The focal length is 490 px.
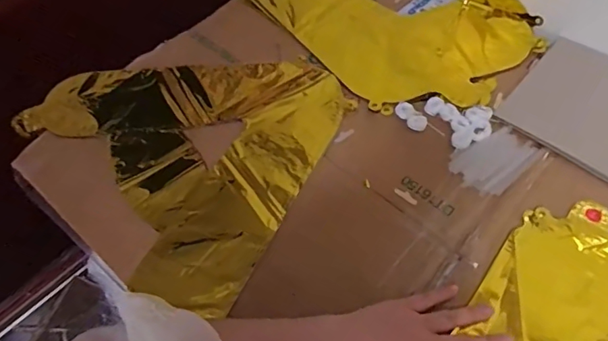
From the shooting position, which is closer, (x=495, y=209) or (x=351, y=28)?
(x=495, y=209)

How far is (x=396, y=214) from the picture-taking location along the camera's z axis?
20.67 inches

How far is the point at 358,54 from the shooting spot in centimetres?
65.3

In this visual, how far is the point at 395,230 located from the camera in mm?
513

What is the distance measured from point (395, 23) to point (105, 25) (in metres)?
0.674

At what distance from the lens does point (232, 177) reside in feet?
1.842

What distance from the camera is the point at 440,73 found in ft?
2.098

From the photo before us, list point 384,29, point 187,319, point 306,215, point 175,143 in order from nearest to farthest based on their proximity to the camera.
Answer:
1. point 187,319
2. point 306,215
3. point 175,143
4. point 384,29

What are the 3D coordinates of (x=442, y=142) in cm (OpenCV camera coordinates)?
(15.8, -3.2, 56.5)

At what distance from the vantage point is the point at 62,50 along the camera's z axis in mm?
1050

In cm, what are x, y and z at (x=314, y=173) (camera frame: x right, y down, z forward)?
(1.2, 0.3, 55.6)

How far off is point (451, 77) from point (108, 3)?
2.503 ft

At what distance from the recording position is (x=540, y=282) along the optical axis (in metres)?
0.471

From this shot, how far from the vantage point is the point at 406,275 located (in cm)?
48.6

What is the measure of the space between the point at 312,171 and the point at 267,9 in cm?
29.9

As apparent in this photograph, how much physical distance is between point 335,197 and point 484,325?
0.192 m

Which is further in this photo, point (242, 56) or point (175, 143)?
point (242, 56)

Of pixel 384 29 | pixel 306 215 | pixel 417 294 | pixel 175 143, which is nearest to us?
pixel 417 294

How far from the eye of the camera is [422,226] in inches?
20.35

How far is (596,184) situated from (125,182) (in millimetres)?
520

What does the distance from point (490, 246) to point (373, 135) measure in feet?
0.585

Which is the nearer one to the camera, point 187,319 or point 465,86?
point 187,319

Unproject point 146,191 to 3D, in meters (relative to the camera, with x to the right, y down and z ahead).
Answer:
(-0.180, 0.024, 0.558)
